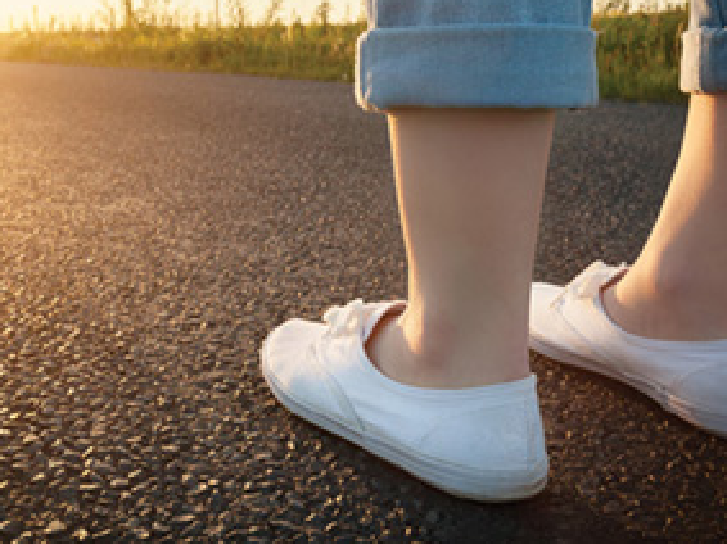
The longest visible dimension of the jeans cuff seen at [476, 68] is 14.5 cm.
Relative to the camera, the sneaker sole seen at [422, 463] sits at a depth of 76.7 cm.
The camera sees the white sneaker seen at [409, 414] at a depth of 77.9 cm.
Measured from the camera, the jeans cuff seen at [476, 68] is 67.5 cm away.
